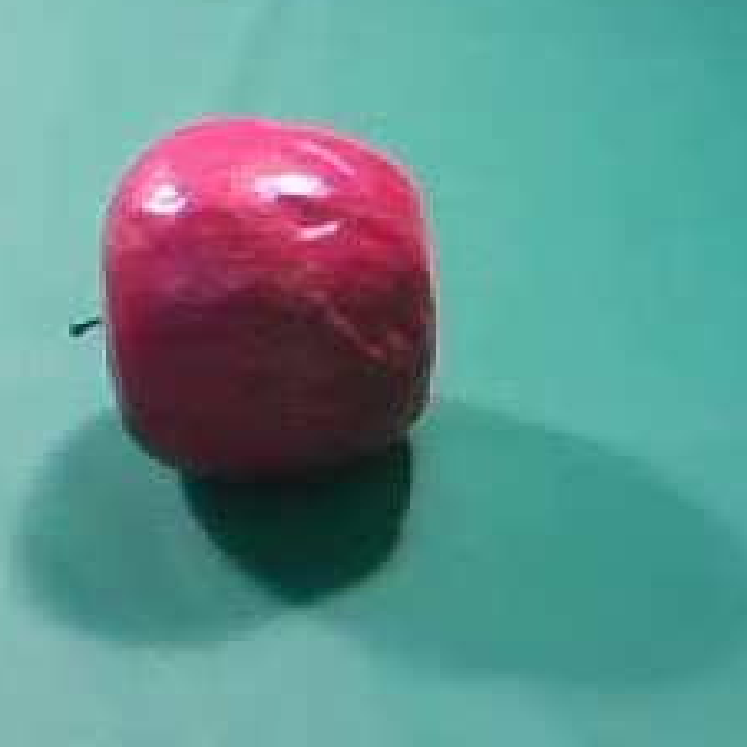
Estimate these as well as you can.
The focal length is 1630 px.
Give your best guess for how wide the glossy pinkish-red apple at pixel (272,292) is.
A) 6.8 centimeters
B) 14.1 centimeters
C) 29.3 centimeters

A)

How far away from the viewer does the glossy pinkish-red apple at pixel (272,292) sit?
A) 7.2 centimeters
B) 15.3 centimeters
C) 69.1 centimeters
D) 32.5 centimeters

D)

